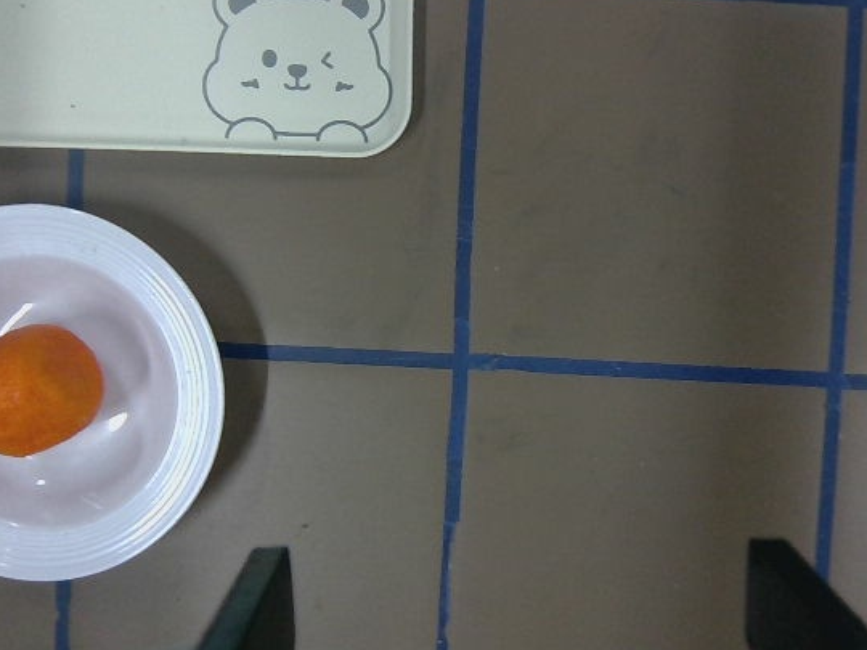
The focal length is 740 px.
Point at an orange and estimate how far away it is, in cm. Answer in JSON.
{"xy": [26, 390], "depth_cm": 40.4}
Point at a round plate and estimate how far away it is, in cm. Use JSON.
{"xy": [68, 511], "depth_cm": 45.9}
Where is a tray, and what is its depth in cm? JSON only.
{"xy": [248, 29], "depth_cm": 46.1}
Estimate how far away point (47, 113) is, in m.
0.462
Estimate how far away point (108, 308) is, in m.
0.457
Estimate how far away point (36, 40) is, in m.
0.459
